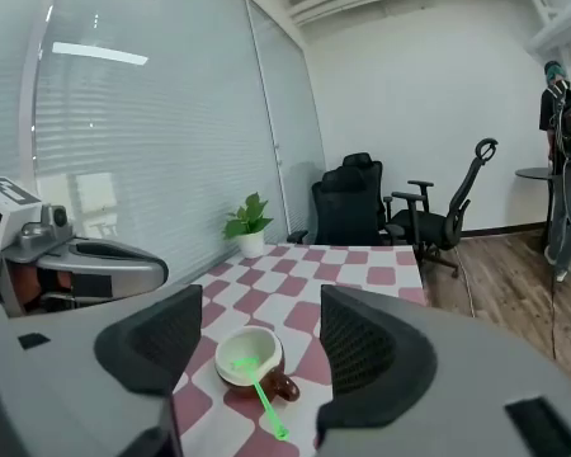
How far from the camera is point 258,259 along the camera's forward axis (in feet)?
2.224

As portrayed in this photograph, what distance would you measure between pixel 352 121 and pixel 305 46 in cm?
107.4

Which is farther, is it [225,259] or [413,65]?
[413,65]

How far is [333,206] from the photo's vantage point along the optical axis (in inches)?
56.72

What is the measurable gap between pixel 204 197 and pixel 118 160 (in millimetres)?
323

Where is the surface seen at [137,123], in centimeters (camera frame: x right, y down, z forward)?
(-43.3, -29.3, 41.1)

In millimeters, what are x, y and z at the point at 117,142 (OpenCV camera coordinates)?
(-455, -215, 371)

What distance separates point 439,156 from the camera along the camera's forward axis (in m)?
1.649

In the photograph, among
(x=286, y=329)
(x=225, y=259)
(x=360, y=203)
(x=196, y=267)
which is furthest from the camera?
(x=360, y=203)

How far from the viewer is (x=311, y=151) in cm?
162.0

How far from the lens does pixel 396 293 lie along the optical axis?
0.402 m

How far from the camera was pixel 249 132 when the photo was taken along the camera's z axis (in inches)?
34.07

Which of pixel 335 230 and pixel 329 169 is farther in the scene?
pixel 329 169

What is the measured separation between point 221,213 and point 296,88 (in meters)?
1.354

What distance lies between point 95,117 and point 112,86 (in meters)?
0.111

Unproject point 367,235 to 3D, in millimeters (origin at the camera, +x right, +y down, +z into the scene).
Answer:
(576, 60, 1340)

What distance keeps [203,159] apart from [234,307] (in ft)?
1.709

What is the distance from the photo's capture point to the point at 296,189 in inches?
51.97

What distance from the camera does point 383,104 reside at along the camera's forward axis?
1.697m

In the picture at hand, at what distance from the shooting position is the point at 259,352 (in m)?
0.289

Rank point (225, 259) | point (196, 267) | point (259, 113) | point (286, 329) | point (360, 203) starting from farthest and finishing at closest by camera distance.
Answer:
point (360, 203), point (259, 113), point (225, 259), point (196, 267), point (286, 329)

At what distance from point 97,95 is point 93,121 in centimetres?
7.8

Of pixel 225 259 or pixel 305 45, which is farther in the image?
pixel 305 45
